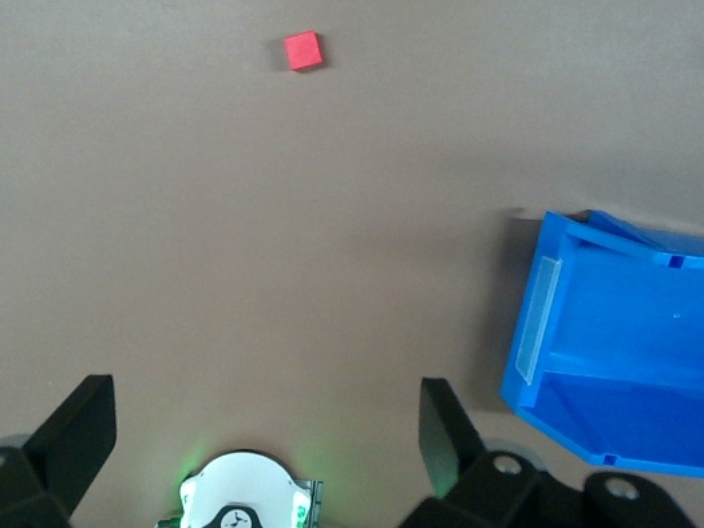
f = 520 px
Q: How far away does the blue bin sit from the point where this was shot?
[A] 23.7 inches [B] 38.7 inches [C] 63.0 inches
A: A
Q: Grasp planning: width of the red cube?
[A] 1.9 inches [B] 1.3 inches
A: B
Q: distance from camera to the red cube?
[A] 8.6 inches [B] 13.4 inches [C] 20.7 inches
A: C
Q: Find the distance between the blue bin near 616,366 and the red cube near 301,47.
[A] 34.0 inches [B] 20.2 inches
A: B
